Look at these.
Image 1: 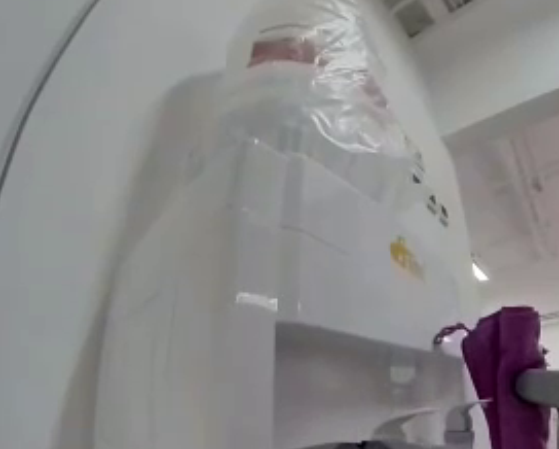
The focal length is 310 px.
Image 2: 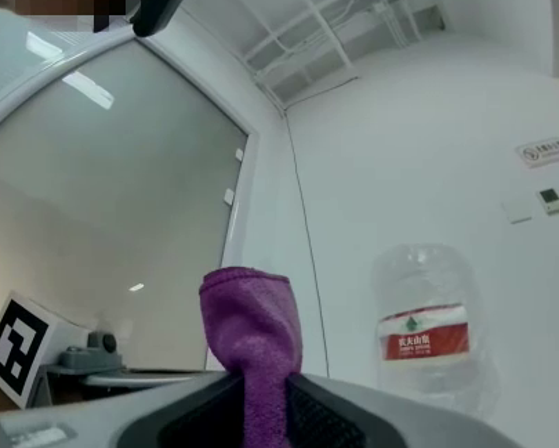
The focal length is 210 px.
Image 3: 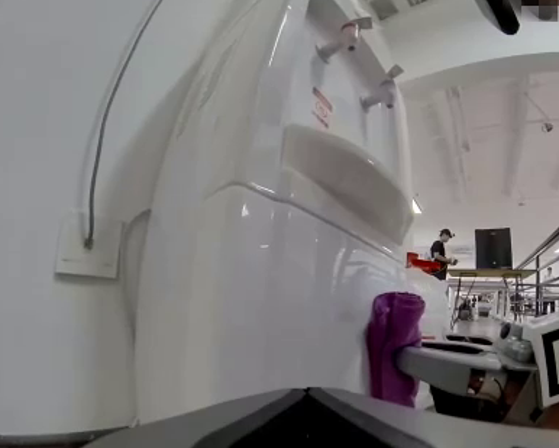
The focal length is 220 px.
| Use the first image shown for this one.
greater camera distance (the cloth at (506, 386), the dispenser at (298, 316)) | The cloth |
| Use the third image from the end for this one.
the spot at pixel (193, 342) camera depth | 0.133 m |
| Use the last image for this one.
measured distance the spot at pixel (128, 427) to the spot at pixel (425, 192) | 6.408 m |
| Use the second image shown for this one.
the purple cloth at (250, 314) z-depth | 0.097 m |
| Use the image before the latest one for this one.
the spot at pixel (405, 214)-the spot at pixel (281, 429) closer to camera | The spot at pixel (281, 429) |
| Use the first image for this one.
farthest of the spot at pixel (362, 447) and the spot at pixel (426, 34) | The spot at pixel (426, 34) |
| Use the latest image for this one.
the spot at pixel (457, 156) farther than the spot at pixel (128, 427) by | 3.382 m |
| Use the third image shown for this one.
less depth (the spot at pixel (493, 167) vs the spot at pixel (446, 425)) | The spot at pixel (446, 425) |
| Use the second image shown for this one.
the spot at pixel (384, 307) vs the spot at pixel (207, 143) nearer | The spot at pixel (384, 307) |
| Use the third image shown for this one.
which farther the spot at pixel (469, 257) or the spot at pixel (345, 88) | The spot at pixel (469, 257) |
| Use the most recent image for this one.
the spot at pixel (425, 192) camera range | 5.061 m |
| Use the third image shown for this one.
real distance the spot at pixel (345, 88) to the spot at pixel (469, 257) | 6.524 m |
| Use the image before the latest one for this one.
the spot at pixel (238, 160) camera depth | 1.140 m |
